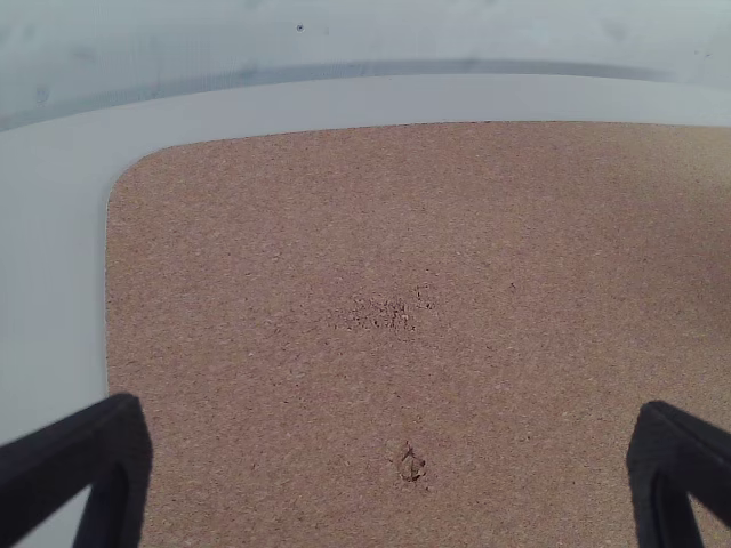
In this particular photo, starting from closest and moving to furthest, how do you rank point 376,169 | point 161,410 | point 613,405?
point 161,410, point 613,405, point 376,169

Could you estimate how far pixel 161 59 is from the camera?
1.982ft

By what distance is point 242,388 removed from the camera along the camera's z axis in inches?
9.90

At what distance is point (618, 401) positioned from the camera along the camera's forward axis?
273 mm

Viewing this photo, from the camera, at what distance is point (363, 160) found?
33.1 cm

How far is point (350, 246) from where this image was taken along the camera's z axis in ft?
0.980

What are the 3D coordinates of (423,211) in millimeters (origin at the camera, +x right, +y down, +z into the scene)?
(15, -37, 317)

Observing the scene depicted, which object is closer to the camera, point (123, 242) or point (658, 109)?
point (123, 242)

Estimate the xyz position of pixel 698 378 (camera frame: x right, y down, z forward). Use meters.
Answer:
(0.157, 0.048, 0.287)

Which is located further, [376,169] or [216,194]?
[376,169]

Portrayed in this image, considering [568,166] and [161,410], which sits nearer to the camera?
[161,410]

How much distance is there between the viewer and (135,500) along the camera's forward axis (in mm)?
88

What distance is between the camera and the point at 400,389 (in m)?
0.262

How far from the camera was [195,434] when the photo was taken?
0.778 ft

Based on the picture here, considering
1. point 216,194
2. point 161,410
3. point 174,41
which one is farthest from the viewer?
point 174,41

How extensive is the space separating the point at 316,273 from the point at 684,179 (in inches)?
9.87

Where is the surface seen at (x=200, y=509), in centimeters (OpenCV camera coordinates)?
(-7.5, 8.7, 22.0)

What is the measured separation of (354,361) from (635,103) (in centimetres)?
29.2

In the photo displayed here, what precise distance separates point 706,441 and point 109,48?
66.6cm

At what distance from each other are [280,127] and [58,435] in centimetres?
28.9

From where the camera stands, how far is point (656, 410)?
88 mm

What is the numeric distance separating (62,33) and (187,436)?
51.7 cm

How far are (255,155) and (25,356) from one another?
0.161 m
